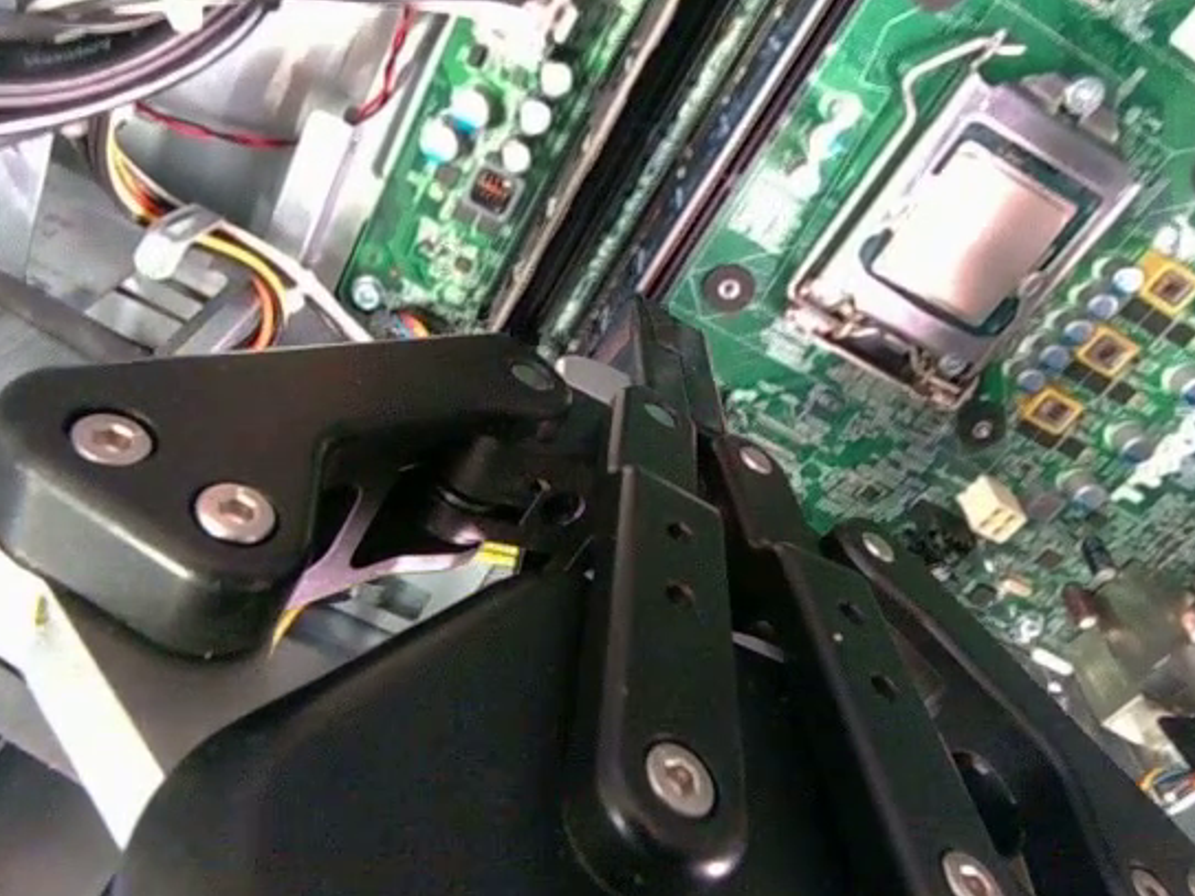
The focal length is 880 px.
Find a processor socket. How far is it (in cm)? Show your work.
Pixel: (934, 267)
Endpoints: (856, 360), (1062, 117)
Apparent span = √((1062 − 856)² + (360 − 117)²) = 319 px
Real span ≈ 6.6 cm
Depth = focal length × real span / apparent span = 880 × 6.6 / 319 = 18.2 cm
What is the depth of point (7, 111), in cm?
13.0
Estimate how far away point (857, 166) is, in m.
0.188
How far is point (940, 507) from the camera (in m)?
0.231
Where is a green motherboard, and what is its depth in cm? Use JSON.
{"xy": [513, 117], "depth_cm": 18.1}
